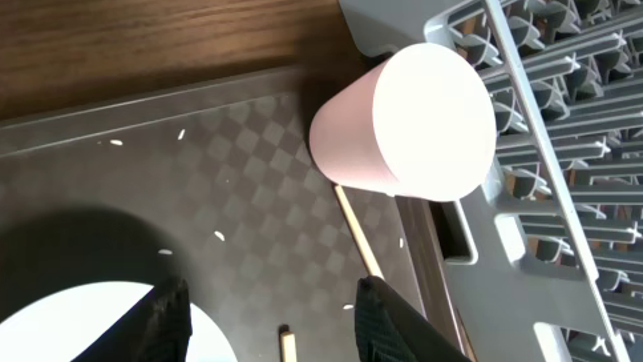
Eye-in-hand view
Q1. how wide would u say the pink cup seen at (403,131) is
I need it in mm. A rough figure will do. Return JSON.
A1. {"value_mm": 91}

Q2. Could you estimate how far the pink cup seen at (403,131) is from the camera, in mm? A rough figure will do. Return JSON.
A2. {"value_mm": 200}

